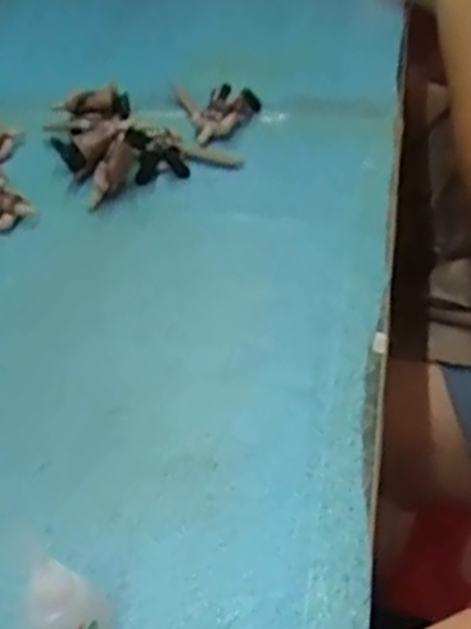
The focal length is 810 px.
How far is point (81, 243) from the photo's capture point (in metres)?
0.538

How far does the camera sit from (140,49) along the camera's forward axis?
672 mm

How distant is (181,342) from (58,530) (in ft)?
0.463

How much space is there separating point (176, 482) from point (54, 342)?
125mm

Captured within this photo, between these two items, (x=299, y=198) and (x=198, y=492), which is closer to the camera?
(x=198, y=492)

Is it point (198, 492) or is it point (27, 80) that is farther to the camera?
point (27, 80)

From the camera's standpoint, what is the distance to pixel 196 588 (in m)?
0.359

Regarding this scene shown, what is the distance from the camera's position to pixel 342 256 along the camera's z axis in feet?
1.697

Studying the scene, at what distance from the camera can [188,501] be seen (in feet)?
1.292

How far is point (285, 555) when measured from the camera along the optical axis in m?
0.372

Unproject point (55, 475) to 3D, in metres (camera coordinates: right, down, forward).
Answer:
(-0.092, 0.082, 0.405)

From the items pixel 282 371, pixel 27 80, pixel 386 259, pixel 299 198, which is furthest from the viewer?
pixel 27 80

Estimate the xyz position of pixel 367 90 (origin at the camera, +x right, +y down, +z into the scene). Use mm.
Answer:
(98, -166, 631)

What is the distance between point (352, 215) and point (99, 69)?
0.837ft

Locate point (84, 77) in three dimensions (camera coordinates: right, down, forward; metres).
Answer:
(-0.121, -0.187, 0.658)

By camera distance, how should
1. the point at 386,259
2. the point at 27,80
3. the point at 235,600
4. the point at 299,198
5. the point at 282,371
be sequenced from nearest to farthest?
the point at 235,600
the point at 282,371
the point at 386,259
the point at 299,198
the point at 27,80

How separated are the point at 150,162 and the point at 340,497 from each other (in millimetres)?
295

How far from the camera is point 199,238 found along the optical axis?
536 mm

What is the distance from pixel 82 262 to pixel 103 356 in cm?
8.2

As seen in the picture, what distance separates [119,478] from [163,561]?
5.3cm

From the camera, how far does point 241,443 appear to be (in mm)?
420

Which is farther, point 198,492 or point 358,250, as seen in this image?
point 358,250

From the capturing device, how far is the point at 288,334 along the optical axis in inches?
18.77
